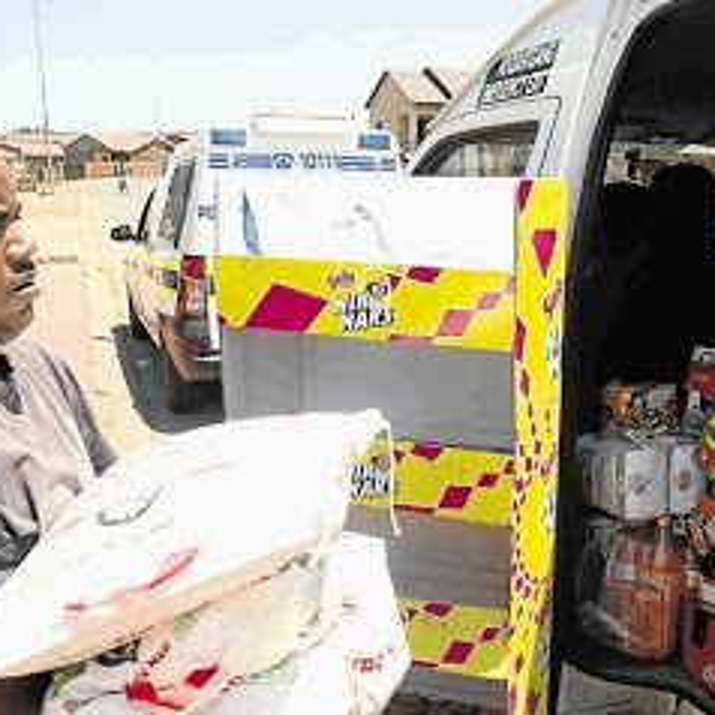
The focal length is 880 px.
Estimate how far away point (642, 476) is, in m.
2.625
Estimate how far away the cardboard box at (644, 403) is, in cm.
279.3
